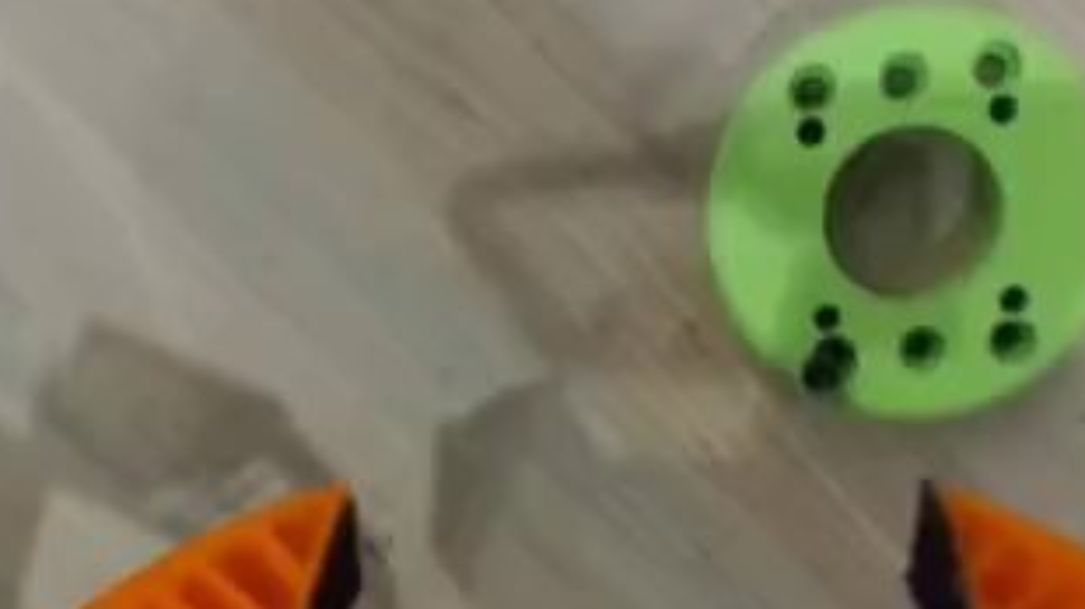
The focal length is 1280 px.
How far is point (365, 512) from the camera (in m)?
0.325
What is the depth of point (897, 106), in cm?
27.1
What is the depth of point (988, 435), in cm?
30.2
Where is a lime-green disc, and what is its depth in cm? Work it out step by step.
Pixel: (915, 68)
Opposite edges: (917, 5), (917, 414)
Span in the image = 414 - 5 = 409 px
Real span ~ 8.6 cm
Distance from the camera = focal length * real span / span in the image = 1280 * 8.6 / 409 = 26.9 cm
